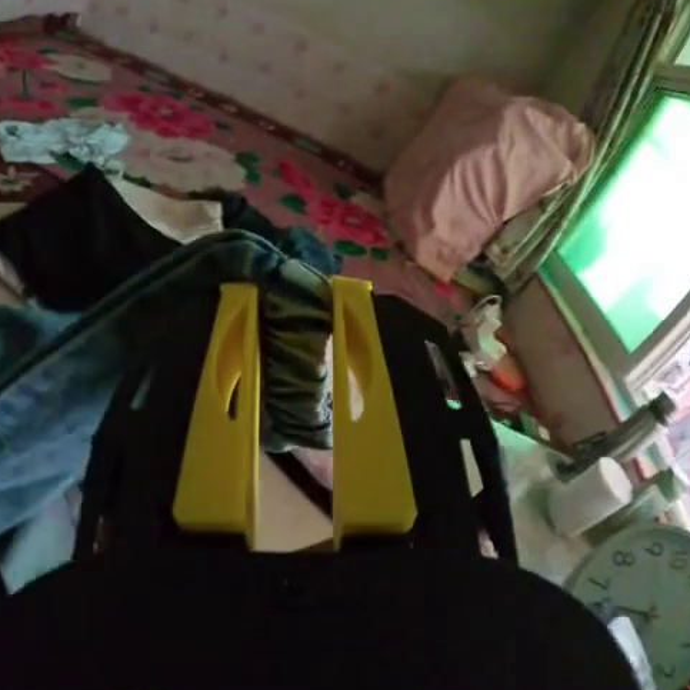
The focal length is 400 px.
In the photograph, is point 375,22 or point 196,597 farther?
point 375,22

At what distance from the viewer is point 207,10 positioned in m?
1.788

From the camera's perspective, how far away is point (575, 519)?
2.662 ft

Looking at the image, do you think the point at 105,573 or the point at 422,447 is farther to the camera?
the point at 422,447

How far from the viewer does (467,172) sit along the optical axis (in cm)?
162.2

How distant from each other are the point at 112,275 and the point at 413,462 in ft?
2.303

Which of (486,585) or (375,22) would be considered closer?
(486,585)

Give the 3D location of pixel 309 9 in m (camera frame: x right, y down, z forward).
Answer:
(-0.150, -1.912, 1.799)

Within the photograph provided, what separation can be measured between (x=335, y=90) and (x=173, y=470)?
2.554m

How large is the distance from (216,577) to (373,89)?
256.6 centimetres

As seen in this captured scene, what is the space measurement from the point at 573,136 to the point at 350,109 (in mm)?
1312

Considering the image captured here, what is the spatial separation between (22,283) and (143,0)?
245.7 centimetres

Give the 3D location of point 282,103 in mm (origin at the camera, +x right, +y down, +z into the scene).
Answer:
(-361, -1477, 2169)

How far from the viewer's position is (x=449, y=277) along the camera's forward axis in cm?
181.3

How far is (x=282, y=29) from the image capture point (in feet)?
6.148

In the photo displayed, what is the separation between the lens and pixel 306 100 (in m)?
2.156

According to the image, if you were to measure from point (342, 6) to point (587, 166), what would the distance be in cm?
159.9

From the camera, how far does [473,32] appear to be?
1841mm

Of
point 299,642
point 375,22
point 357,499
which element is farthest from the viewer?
point 375,22

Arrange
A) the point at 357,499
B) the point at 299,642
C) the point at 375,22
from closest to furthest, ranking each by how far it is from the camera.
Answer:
the point at 299,642 → the point at 357,499 → the point at 375,22

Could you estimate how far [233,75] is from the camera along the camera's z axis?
205.0 cm

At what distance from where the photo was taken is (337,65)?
2.009 metres

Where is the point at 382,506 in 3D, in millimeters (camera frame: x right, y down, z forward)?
(7, 28, 68)
